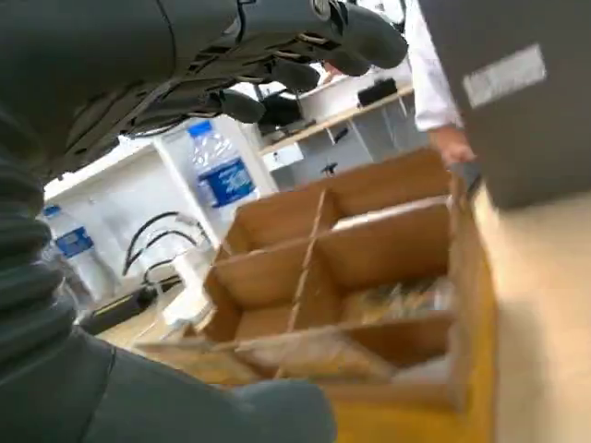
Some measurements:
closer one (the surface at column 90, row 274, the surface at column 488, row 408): surface at column 488, row 408
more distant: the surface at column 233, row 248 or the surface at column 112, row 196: surface at column 112, row 196
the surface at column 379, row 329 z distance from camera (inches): 8.2
